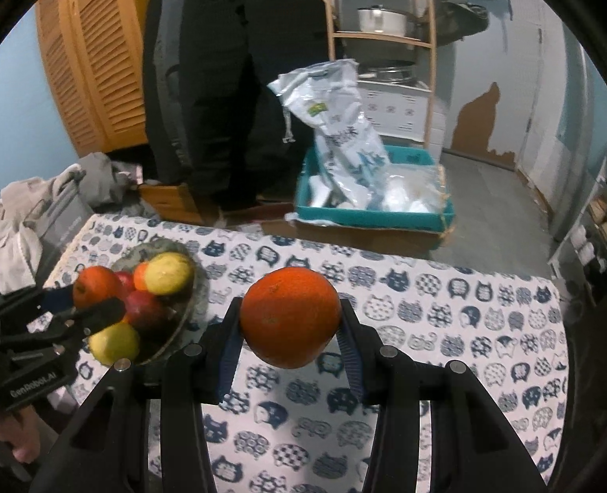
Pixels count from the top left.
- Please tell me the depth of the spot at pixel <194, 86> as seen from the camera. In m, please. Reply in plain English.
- From the viewpoint of this photo, the spot at pixel <194, 86> is 0.414 m away.
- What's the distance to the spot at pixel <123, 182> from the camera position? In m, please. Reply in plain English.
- The distance from the camera to the spot at pixel <123, 182> is 0.757 m.
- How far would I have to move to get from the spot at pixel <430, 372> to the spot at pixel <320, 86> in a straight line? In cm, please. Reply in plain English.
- Between the spot at pixel <430, 372> and the spot at pixel <320, 86>, the distance is 54.0 cm.
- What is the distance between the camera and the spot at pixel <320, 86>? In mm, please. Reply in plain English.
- The range from the camera to the spot at pixel <320, 86> is 443 mm.
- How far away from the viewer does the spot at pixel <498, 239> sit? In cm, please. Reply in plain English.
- The range from the camera to the spot at pixel <498, 239> is 84.9 cm.
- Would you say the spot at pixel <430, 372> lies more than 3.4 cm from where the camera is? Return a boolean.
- true
